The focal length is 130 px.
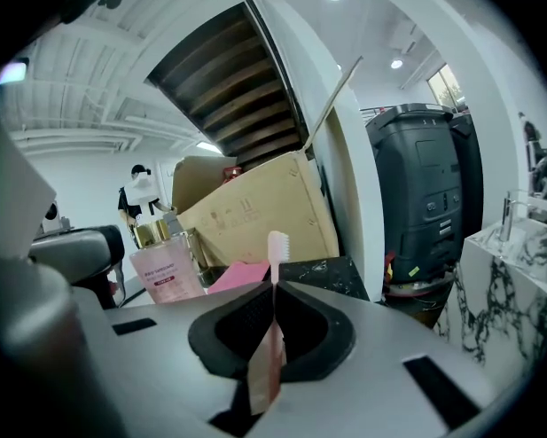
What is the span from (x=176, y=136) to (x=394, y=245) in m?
3.250

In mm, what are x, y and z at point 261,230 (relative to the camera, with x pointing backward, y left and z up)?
(-353, 33, -32)

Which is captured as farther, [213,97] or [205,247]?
[213,97]

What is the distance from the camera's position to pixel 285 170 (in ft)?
0.894

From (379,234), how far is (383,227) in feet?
0.111

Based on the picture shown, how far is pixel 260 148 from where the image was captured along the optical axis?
2.026 meters

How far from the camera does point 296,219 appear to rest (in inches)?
12.22

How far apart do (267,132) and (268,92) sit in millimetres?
582

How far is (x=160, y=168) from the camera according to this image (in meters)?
2.079

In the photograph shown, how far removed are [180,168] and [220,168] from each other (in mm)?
291

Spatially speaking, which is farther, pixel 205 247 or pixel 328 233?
pixel 205 247

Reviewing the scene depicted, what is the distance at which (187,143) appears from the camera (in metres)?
2.290

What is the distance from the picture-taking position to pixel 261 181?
0.970 feet

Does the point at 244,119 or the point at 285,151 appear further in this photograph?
the point at 285,151

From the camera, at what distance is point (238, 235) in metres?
0.384

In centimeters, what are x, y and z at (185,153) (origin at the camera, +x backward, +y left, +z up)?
(-260.5, 204.8, 150.6)

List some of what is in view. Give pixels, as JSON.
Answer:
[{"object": "pink toothbrush", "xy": [278, 250]}]

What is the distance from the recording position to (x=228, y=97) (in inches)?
48.27
